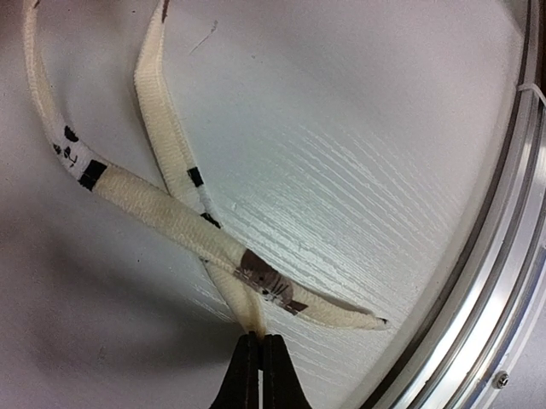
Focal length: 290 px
How far from the camera would you say the spot at pixel (x=26, y=141) is?
A) 4cm
B) 35cm
C) 17cm
D) 8cm
Answer:
D)
Compute the depth difference, the spot at pixel (x=475, y=35) minus the spot at pixel (x=132, y=58).
A) 2cm
B) 4cm
Answer:
B)
Depth estimate for the spot at pixel (x=59, y=177), please.
A) 2cm
B) 5cm
C) 8cm
D) 16cm
Answer:
C)
Under 7cm from the camera, the spot at pixel (x=436, y=84)?
A) No
B) Yes
Answer:
A)
Say the depth of the spot at pixel (x=13, y=181).
A) 8cm
B) 15cm
C) 4cm
D) 2cm
Answer:
A)
is the spot at pixel (x=102, y=106) closer than 4cm to the camera
A) No
B) Yes
Answer:
A)
How far are the spot at pixel (x=13, y=181) and the spot at pixel (x=132, y=58) from each other?
A) 11cm
B) 2cm
C) 6cm
D) 4cm
Answer:
C)
Compute the norm of the vector from the spot at pixel (x=59, y=177) to the spot at pixel (x=26, y=141).
A) 1cm
B) 2cm
Answer:
B)
